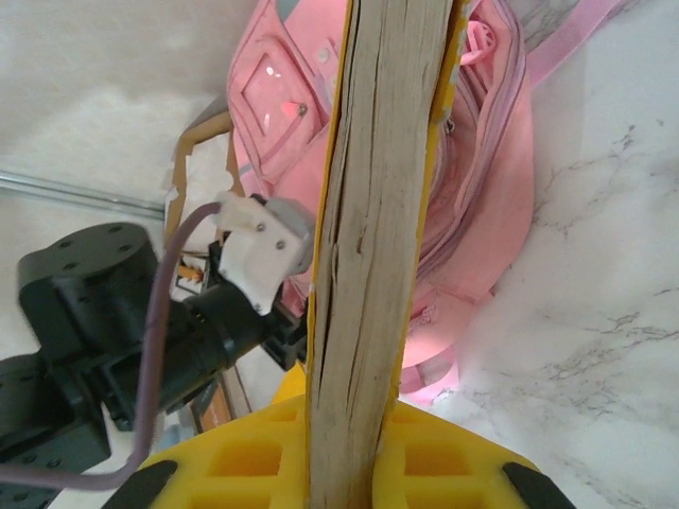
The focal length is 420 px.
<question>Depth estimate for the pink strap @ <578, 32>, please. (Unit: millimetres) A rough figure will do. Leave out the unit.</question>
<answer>306</answer>
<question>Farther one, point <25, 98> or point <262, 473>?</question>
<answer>point <25, 98></answer>
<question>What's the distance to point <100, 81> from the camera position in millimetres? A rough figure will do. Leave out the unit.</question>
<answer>606</answer>
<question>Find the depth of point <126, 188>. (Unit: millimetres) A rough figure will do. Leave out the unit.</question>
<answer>908</answer>
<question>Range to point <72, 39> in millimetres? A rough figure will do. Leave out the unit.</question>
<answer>533</answer>
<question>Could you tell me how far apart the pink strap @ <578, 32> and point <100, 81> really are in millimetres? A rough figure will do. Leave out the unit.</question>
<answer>614</answer>
